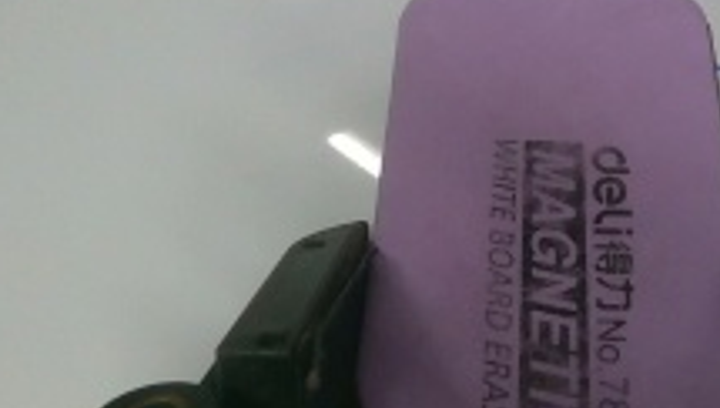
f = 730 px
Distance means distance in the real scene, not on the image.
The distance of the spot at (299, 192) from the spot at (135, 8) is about 6.6 cm.
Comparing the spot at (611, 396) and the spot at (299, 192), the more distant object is the spot at (299, 192).
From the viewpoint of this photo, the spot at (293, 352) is 6.7 cm away.
